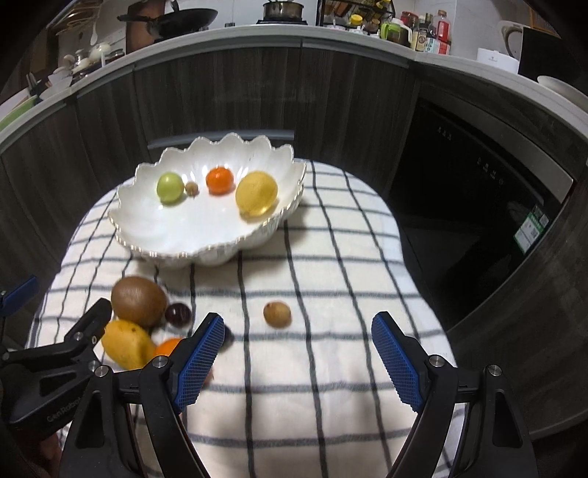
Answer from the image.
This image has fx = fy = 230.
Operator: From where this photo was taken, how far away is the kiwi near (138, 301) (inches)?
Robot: 7.0in
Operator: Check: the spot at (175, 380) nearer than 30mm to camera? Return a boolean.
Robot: false
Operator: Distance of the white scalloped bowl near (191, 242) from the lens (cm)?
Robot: 27.7cm
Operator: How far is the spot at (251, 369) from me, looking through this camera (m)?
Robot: 0.187m
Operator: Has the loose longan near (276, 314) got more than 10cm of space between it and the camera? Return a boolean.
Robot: true
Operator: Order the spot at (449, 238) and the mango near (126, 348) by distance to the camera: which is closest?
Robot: the mango near (126, 348)
